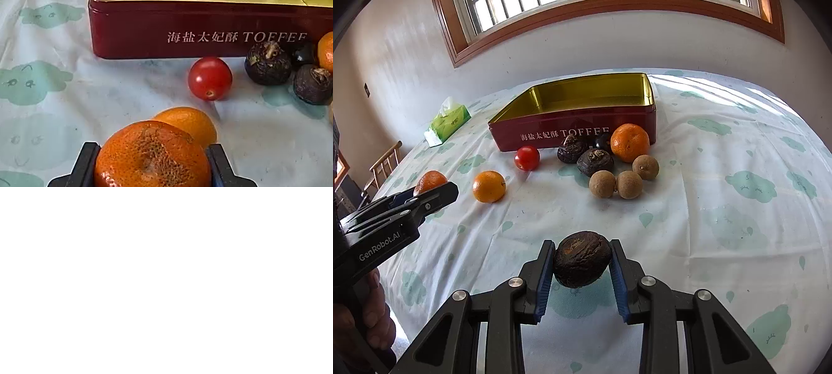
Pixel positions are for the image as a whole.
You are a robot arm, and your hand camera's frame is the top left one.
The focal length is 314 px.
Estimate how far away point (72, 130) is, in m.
0.194
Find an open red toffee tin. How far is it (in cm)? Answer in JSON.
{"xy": [200, 30], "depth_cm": 23.5}
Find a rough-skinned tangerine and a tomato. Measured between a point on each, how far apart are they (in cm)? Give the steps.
Rough-skinned tangerine: at (151, 177), depth ≈ 9.2 cm
Tomato: at (209, 78), depth ≈ 20.5 cm
Offset across the image ≈ 4.7 cm
Depth offset = 20.5 - 9.2 = 11.3 cm
Distance = sqrt(offset across the image^2 + depth offset^2) = sqrt(4.7^2 + 11.3^2) = 12.2 cm
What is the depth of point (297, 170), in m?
0.175
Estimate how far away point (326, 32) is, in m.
0.243
